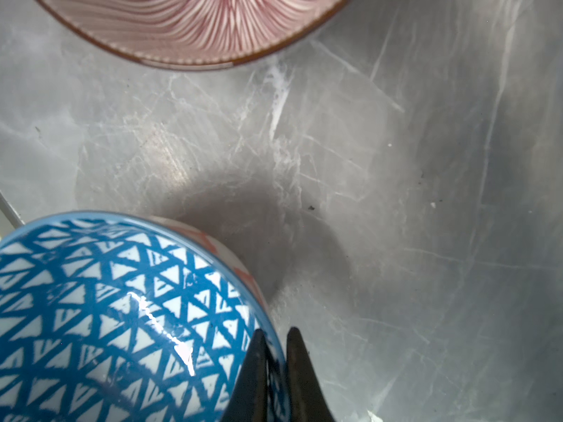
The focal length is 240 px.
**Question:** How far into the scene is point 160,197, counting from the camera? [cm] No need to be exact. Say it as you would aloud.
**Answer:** thirteen centimetres

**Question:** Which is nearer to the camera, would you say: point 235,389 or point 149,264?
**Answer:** point 235,389

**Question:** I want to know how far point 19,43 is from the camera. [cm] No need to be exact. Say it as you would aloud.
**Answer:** eleven centimetres

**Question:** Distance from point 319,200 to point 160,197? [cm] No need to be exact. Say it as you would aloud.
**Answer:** eight centimetres

